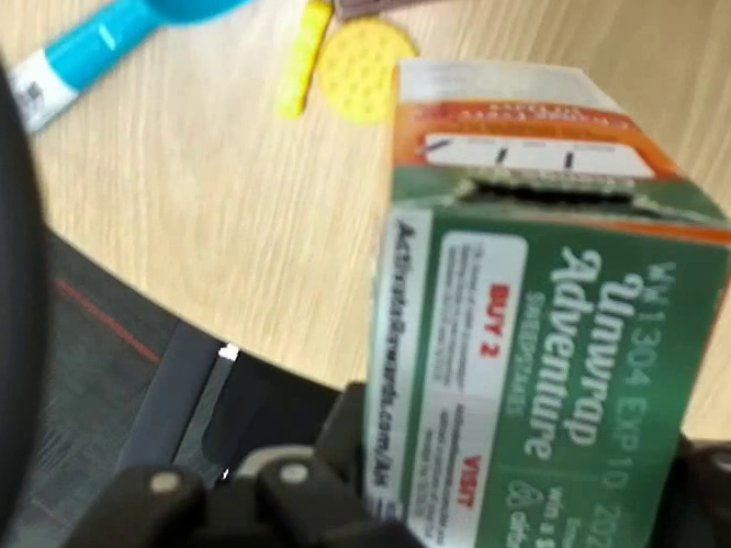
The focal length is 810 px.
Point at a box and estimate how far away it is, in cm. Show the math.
Pixel: (558, 246)
Opposite edges: (373, 318), (703, 351)
Size in pixels = sqrt((703 - 373)**2 + (351 - 318)**2) = 332 px
Physical size ~ 4.8 cm
Distance from the camera = focal length * physical size / size in pixels = 810 * 4.8 / 332 = 11.7 cm
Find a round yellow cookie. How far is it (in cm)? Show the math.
Pixel: (367, 45)
Opposite edges: (341, 115), (382, 21)
Size in pixels = sqrt((382 - 341)**2 + (115 - 21)**2) = 103 px
Physical size ~ 4.7 cm
Distance from the camera = focal length * physical size / size in pixels = 810 * 4.7 / 103 = 37.0 cm
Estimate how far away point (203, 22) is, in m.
0.357
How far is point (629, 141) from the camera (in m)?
0.140
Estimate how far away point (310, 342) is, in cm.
46.0
